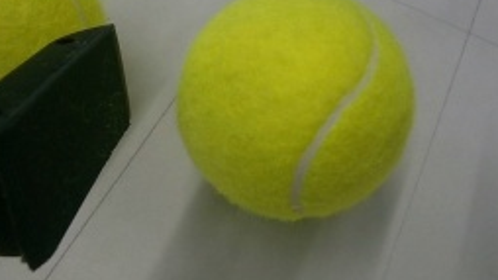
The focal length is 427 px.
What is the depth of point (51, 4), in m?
0.113
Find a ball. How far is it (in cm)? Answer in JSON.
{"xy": [297, 102], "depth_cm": 9.4}
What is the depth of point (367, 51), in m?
0.102
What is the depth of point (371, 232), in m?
0.141
